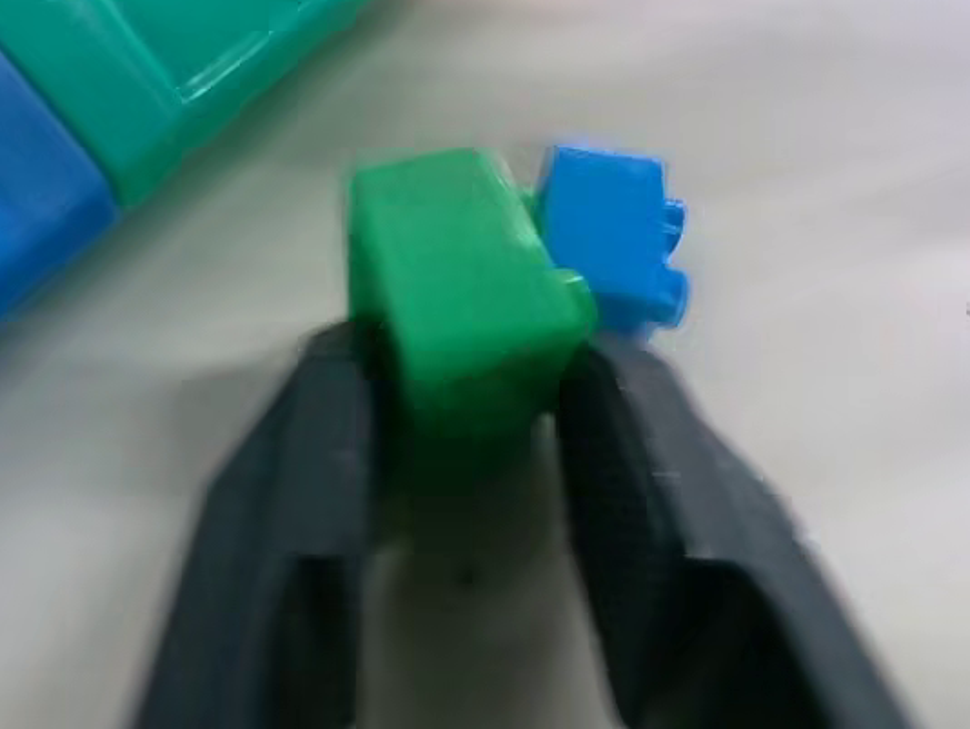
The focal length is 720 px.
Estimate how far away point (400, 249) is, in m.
0.08
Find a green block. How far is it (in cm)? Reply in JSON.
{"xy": [484, 324], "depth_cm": 7.7}
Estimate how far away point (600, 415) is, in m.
0.07
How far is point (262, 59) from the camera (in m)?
0.12
